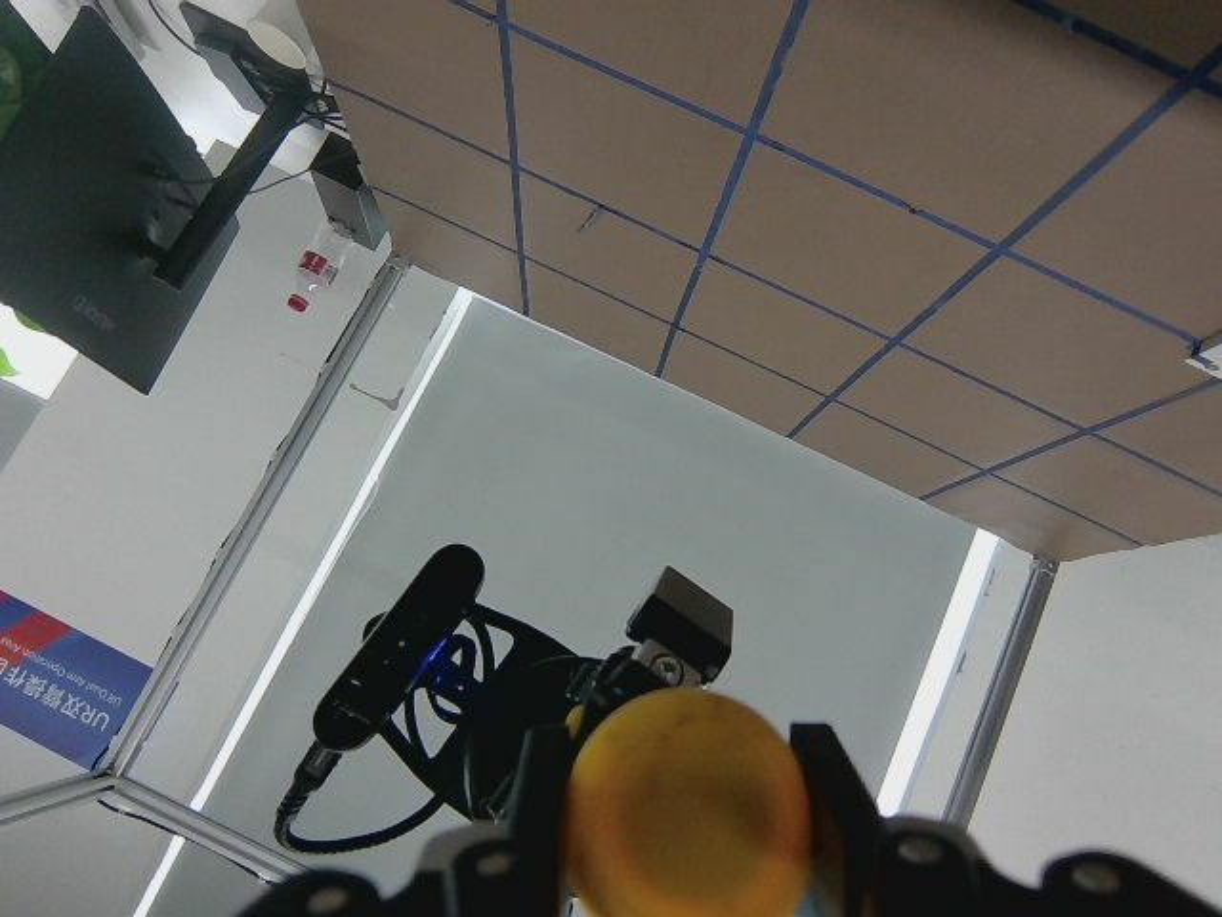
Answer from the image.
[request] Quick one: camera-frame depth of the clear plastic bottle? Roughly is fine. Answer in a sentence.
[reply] From the viewpoint of this photo, the clear plastic bottle is 146 cm away.
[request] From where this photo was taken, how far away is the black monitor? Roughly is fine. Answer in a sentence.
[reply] The distance between the lens and the black monitor is 107 cm.
